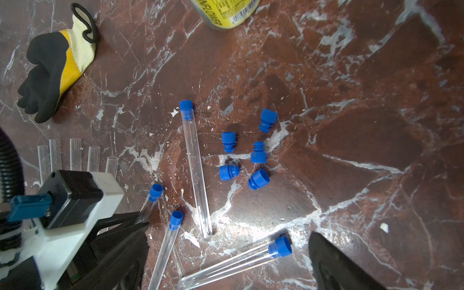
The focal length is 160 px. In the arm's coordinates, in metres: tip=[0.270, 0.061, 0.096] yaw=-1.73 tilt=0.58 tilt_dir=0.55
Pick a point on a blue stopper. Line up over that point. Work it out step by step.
Blue stopper: pixel (260, 179)
Spot straight below the gripper: (260, 192)
Offset right in the picture: about 0.003 m
Offset up in the picture: about 0.018 m
Picture right, in the arm's axes = (cos(yaw), sin(yaw)) = (cos(-1.73), sin(-1.73)) = (-0.159, -0.987)
Picture up, in the arm's axes = (-sin(yaw), cos(yaw)) = (0.987, -0.159)
Move = offset right * picture right + offset up * picture up = 0.003 * (-0.159, -0.987) + 0.018 * (0.987, -0.159) = (0.017, -0.006) m
Goal = tip + move = (0.270, 0.061) + (0.017, -0.006) = (0.287, 0.055) m
Distance to move = sqrt(0.017^2 + (-0.006)^2) = 0.018 m
Lined up to begin with (within 0.02 m)? 0.018 < 0.02, so yes
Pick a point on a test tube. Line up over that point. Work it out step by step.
Test tube: pixel (186, 106)
Spot straight below the gripper: (260, 192)
Offset right in the picture: about -0.087 m
Offset up in the picture: about 0.091 m
Picture right, in the arm's axes = (cos(yaw), sin(yaw)) = (cos(-1.73), sin(-1.73)) = (-0.159, -0.987)
Picture up, in the arm's axes = (-sin(yaw), cos(yaw)) = (0.987, -0.159)
Move = offset right * picture right + offset up * picture up = -0.087 * (-0.159, -0.987) + 0.091 * (0.987, -0.159) = (0.104, 0.071) m
Goal = tip + move = (0.270, 0.061) + (0.104, 0.071) = (0.374, 0.132) m
Distance to move = sqrt(0.104^2 + 0.071^2) = 0.126 m
Lined up to begin with (within 0.02 m)? 0.126 >= 0.02, so no
